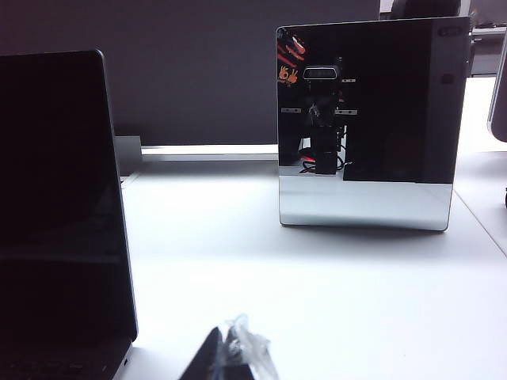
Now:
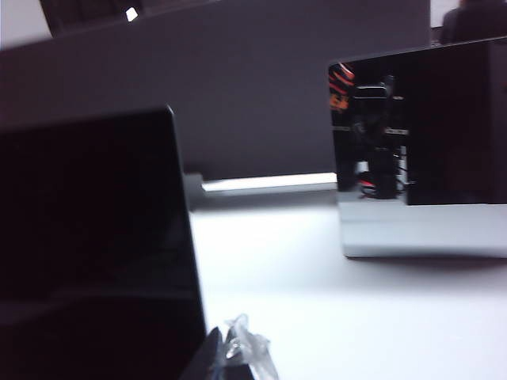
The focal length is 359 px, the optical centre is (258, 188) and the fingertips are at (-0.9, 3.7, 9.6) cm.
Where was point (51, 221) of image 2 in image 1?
out of view
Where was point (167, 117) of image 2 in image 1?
[97, 61]
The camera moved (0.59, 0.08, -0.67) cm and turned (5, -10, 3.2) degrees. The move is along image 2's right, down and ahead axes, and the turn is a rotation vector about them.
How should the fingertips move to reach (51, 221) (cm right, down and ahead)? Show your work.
In image 1: out of view, so can't triangulate
Depth by eye ≈ 25.5 cm
Right of the camera ≈ -14.5 cm
Down from the camera ≈ 2.3 cm
From the fingertips = (right, down, depth) - fingertips = (-14.5, 2.3, 25.5) - (-0.9, 3.7, 9.6) = (-13.6, -1.4, 15.9) cm
Between the fingers? no
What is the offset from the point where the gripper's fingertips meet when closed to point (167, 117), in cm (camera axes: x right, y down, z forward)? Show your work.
In image 1: (97, 61)
Lens distortion: small
Without the rotation = (97, 61) rotated by (-5, 10, -3.2) degrees = (165, 108)
Disparity in y = 108 - 117 = -9 px, too small to triangulate
Depth by eye ≈ 23.6 cm
Right of the camera = (x - centre x) × depth / focal length = (167 - 258) × 23.6 / 359 = -6.0 cm
Down from the camera = (y - centre y) × depth / focal length = (117 - 188) × 23.6 / 359 = -4.7 cm
From the fingertips = (right, down, depth) - fingertips = (-6.0, -4.7, 23.6) - (-0.9, 3.7, 9.6) = (-5.1, -8.4, 14.0) cm
Between the fingers? no
